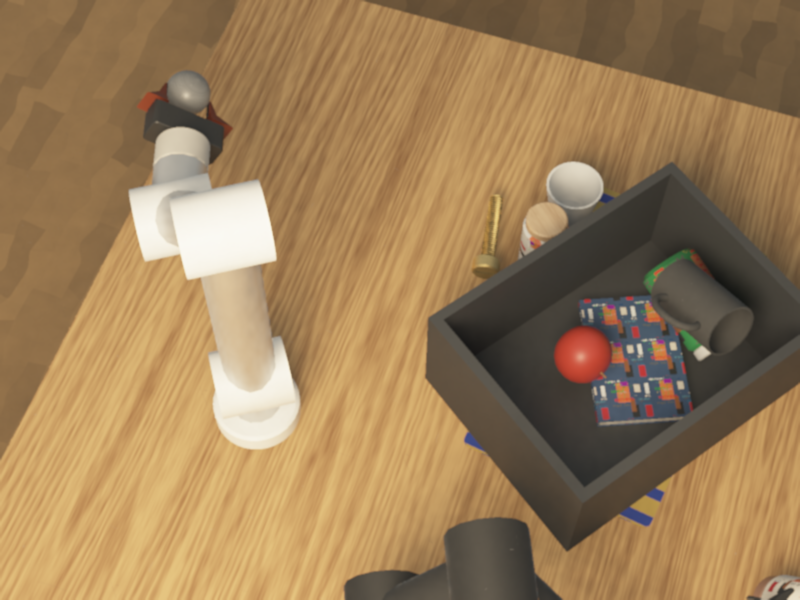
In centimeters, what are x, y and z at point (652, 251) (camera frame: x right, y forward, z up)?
(35.5, 198.6, 6.8)

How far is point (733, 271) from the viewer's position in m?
1.848

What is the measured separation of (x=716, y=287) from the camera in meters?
1.759

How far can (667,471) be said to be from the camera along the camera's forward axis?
178.5cm

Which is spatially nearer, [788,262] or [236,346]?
[236,346]

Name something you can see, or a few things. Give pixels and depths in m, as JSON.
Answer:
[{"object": "ball", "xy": [189, 91], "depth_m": 1.745}, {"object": "cup", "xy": [574, 189], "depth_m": 2.008}]

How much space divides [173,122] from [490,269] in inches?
19.46

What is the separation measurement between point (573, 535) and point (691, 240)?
44.5 centimetres

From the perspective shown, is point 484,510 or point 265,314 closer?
point 265,314

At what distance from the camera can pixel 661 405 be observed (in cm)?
185.5

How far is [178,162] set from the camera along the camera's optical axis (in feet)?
5.448

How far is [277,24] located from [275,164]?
263 mm

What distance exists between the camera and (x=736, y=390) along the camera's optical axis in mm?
1696

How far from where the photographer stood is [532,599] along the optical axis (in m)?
1.391

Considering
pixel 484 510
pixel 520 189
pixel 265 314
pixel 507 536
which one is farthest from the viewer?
pixel 520 189

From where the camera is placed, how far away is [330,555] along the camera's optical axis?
1.772 meters

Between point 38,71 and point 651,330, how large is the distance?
1.840 m

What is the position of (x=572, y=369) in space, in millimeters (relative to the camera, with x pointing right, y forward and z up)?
(223, 1823, -90)
